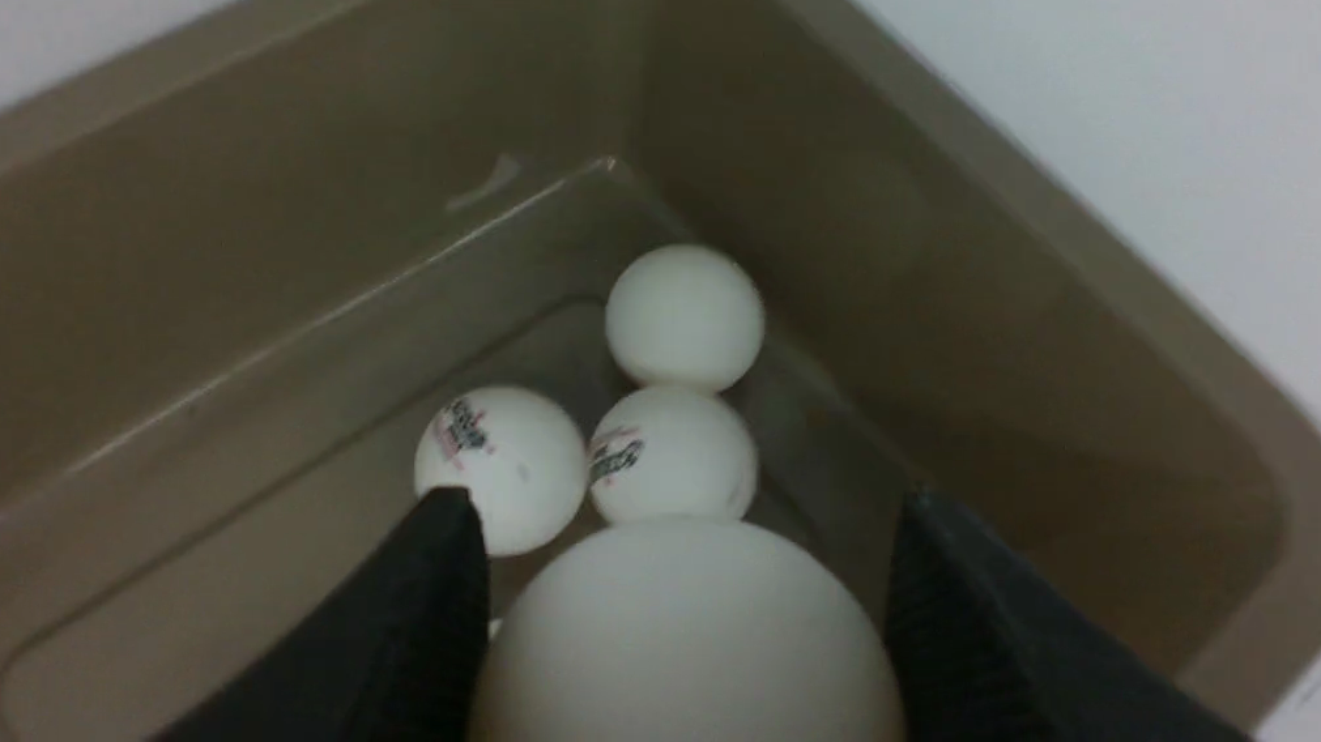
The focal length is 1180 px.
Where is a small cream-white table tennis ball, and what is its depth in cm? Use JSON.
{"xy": [686, 635], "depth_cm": 9.6}
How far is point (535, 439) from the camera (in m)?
0.28
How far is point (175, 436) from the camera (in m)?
0.30
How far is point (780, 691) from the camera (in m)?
0.09
